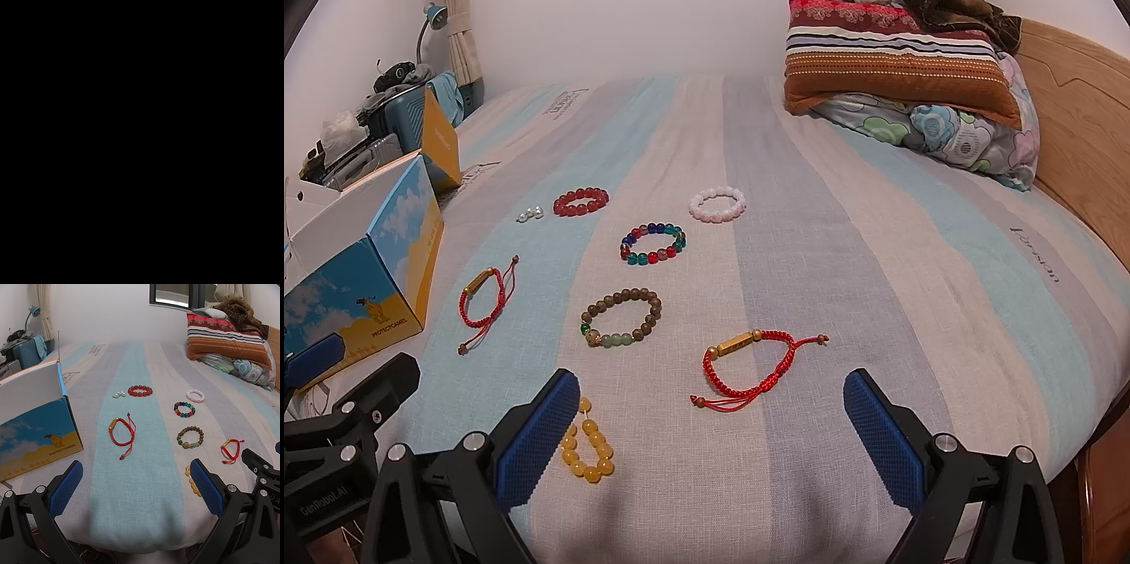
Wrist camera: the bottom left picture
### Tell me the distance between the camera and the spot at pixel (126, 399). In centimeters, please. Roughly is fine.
about 36 cm

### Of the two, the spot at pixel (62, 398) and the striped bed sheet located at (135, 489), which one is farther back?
the striped bed sheet located at (135, 489)

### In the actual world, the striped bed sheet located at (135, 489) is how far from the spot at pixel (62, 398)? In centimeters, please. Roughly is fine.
about 17 cm

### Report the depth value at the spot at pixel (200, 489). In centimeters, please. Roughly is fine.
about 9 cm

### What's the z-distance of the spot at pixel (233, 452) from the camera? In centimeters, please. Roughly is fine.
about 24 cm

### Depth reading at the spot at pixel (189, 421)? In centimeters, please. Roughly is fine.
about 31 cm

